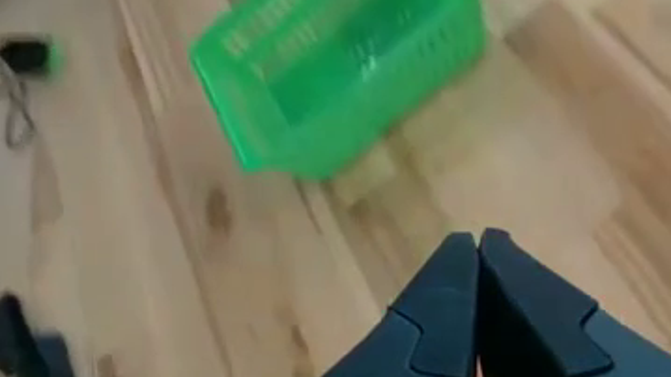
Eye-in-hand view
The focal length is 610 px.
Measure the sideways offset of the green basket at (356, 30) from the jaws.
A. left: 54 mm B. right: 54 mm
A. left: 54 mm
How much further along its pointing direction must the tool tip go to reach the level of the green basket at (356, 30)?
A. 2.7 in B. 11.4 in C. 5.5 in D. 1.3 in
B. 11.4 in
